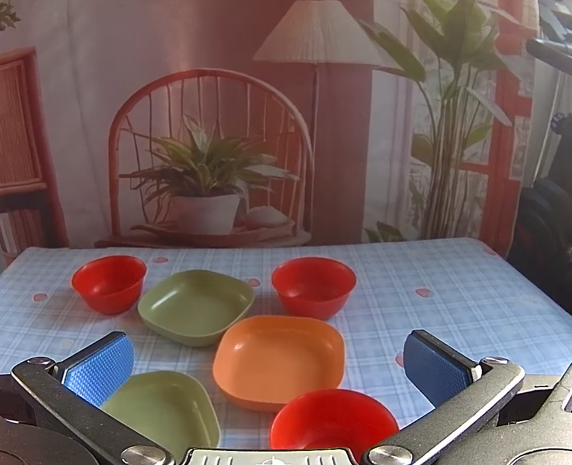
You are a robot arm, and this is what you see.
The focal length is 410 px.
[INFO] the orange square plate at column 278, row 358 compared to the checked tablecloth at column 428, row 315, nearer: the orange square plate
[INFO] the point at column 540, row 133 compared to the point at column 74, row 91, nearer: the point at column 74, row 91
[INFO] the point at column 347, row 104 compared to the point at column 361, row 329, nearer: the point at column 361, row 329
